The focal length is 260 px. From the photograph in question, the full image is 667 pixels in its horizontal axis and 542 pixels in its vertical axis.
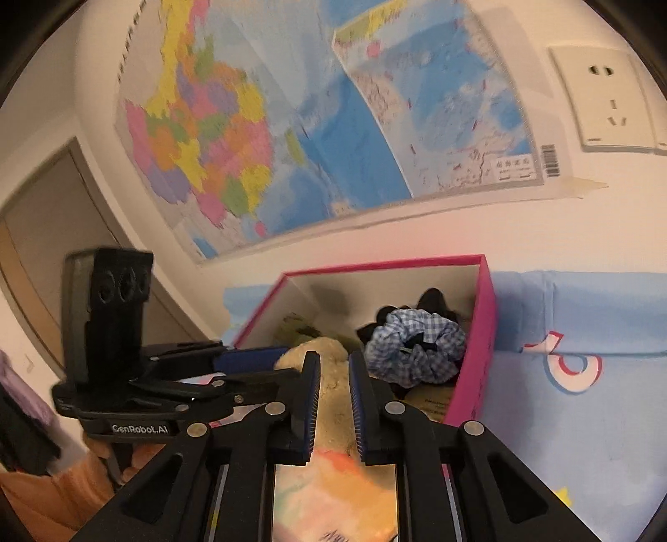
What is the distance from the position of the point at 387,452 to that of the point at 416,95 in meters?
0.24

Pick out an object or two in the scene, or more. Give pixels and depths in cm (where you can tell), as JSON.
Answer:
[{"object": "door", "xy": [63, 250]}, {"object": "wall map", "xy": [292, 125], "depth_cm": 24.2}]

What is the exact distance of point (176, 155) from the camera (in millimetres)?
399

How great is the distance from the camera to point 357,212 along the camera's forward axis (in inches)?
11.41

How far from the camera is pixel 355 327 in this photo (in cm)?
36.2

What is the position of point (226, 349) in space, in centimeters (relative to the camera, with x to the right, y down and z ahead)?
(-8.1, 4.1, 17.6)

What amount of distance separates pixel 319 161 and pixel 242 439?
27.7cm

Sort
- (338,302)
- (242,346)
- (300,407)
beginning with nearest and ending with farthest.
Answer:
(300,407) < (242,346) < (338,302)

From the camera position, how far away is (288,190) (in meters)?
0.32

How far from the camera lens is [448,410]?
4.88 inches

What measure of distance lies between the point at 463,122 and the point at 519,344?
0.22m

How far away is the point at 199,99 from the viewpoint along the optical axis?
0.27 metres

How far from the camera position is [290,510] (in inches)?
5.82

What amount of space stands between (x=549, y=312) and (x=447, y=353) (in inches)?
5.15

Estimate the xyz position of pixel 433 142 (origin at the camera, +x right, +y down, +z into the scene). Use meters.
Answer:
(0.086, -0.133, 0.186)

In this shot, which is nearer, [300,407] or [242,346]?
[300,407]

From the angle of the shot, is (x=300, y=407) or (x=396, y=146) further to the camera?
(x=396, y=146)

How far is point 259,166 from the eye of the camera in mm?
314
